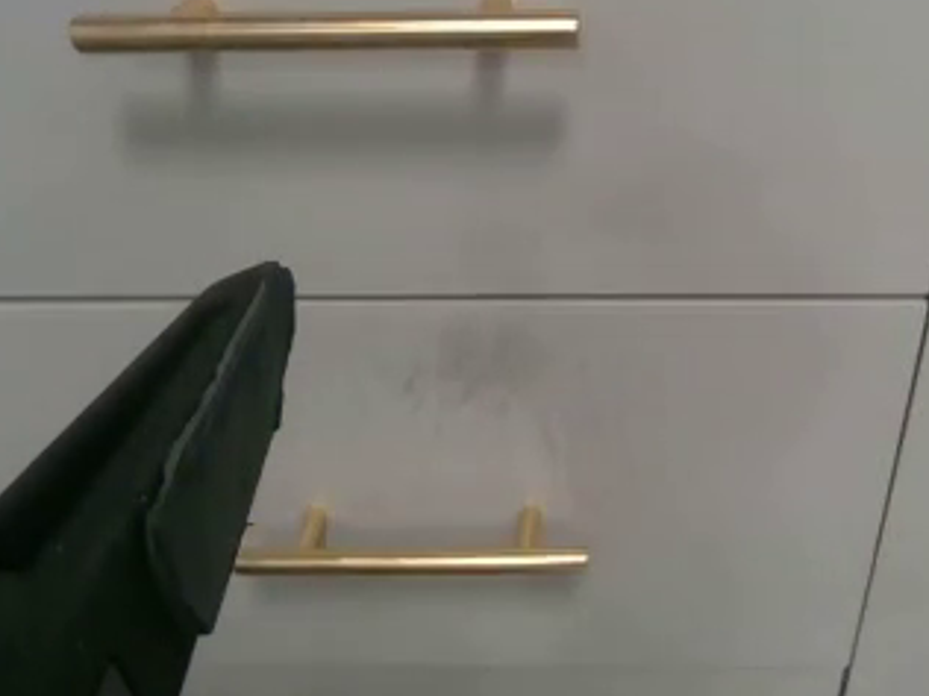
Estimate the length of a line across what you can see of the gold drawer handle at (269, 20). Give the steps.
True size ~ 15.1 cm
Opposite edges: (71, 22), (577, 18)
Apparent size = sqrt((577 - 71)**2 + (22 - 18)**2) = 506 px
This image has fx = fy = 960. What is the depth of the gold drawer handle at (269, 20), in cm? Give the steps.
Depth = focal length * true size / apparent size = 960 * 15.1 / 506 = 28.6 cm
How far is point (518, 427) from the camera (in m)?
0.406
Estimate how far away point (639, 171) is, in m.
0.336
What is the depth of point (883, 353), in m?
0.386
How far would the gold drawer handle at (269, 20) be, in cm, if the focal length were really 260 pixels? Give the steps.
Depth = focal length * true size / apparent size = 260 * 15.1 / 506 = 7.8 cm
